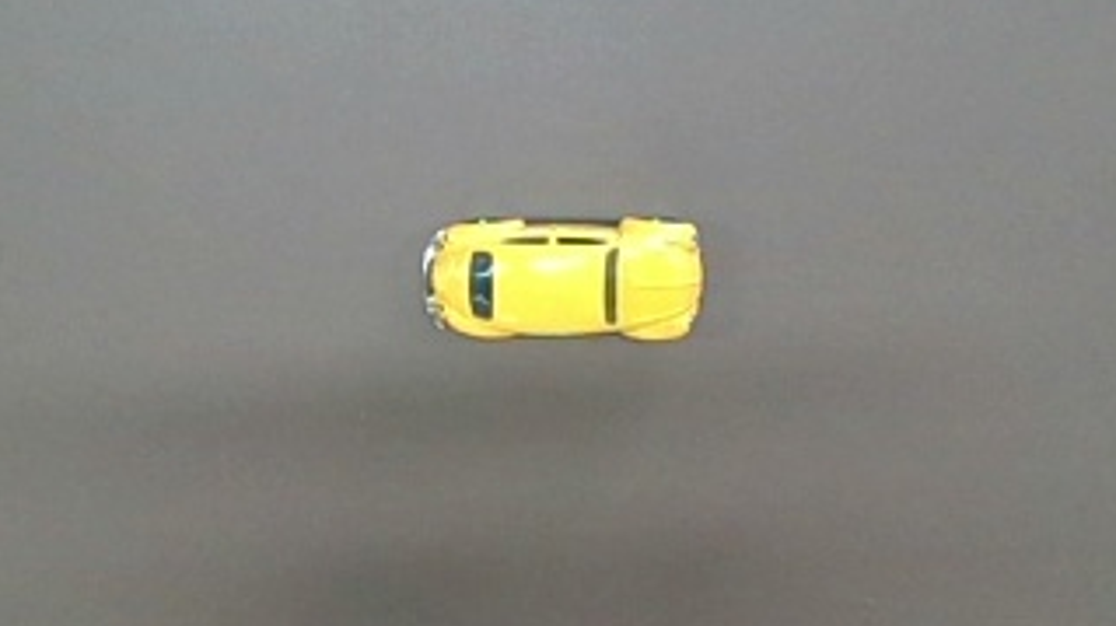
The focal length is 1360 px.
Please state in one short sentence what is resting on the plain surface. A toy car is resting on the plain surface.
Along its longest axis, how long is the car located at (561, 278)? 4 in.
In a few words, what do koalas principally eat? Eucalyptus leaves
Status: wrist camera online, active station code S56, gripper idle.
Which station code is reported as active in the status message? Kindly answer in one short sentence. The active station code is S56.
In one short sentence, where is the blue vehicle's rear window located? The vehicle is yellow rather than blue.
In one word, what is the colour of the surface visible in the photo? Grey
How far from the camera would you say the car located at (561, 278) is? 20 in.
